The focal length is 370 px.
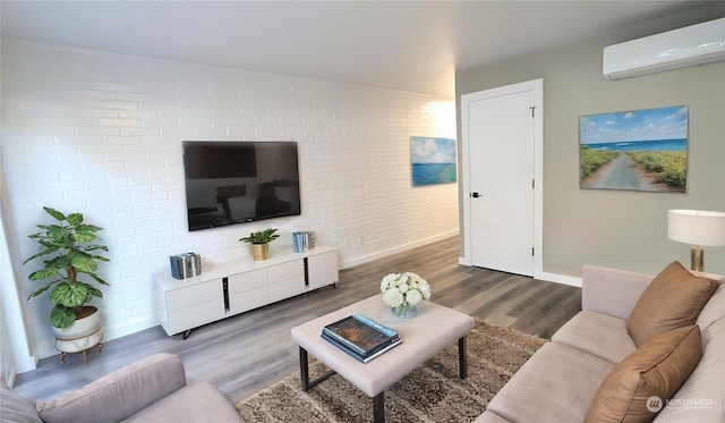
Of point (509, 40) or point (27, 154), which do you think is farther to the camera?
point (509, 40)

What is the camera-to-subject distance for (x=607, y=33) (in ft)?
10.7

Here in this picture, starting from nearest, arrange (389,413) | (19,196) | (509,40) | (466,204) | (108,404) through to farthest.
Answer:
(108,404) < (389,413) < (19,196) < (509,40) < (466,204)

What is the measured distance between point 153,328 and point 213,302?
0.63 metres

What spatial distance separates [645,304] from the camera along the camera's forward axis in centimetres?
185

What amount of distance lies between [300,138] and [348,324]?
109 inches

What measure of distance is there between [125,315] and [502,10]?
3.88 meters

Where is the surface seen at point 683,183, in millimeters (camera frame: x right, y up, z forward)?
(2656, 234, 3055)

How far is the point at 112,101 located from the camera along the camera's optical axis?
307cm

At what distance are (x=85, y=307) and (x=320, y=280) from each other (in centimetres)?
203

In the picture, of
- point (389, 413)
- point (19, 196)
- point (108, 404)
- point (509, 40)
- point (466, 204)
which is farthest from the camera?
point (466, 204)

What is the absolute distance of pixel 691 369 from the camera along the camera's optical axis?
115 centimetres

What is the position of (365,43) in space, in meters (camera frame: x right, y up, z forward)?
(0.02, 1.45, 3.20)

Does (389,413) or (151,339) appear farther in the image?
(151,339)

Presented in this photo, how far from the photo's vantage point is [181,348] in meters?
2.89

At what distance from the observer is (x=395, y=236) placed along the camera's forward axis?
551 cm

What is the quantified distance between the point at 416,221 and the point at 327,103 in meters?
2.33

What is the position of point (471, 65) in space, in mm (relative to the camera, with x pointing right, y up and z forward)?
(1222, 1634, 4129)

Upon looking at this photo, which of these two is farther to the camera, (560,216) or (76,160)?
(560,216)

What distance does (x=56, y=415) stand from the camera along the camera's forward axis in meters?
1.36

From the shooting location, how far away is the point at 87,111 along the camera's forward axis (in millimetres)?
2961

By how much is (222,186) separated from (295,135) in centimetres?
108

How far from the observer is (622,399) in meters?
1.03
